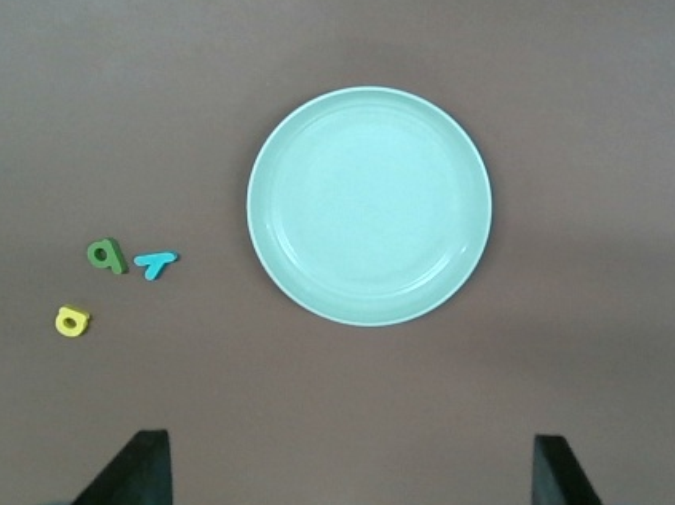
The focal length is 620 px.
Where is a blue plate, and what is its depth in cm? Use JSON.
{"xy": [371, 206], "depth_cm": 52.0}
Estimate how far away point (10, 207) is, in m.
0.524
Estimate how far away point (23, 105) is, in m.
0.506
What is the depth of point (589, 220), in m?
0.529
